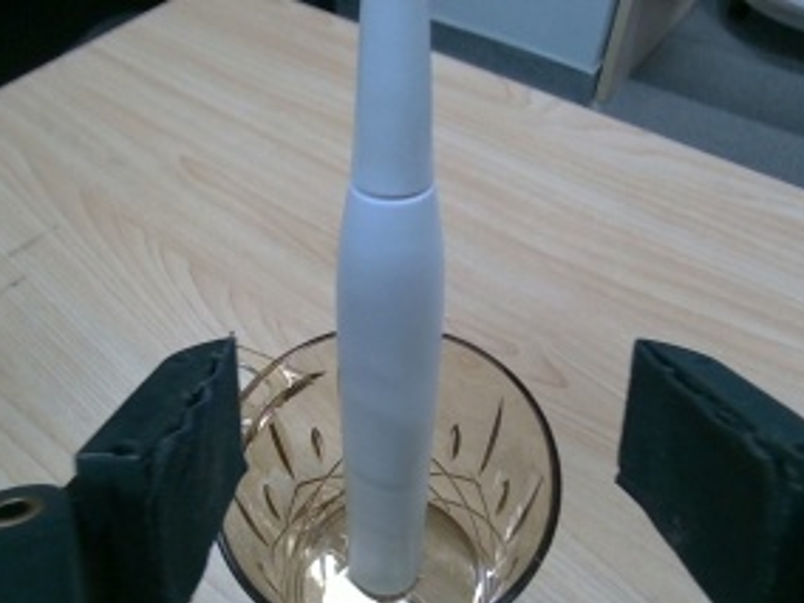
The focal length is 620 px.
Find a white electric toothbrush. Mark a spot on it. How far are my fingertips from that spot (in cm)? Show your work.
Where the fingertips would meet: at (429, 375), depth ≈ 11.2 cm
White electric toothbrush: at (392, 247), depth ≈ 11.7 cm
Forward = object depth − fingertip depth = 11.7 − 11.2 = 0.5 cm
Right of the fingertips ≈ -0.7 cm
Down from the fingertips ≈ -2.4 cm
Straight-line distance = √(forward² + right² + down²) = √(0.5² + (-0.7)² + (-2.4)²) = 2.5 cm
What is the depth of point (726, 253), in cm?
30.8
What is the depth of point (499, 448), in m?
0.17
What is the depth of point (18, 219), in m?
0.34
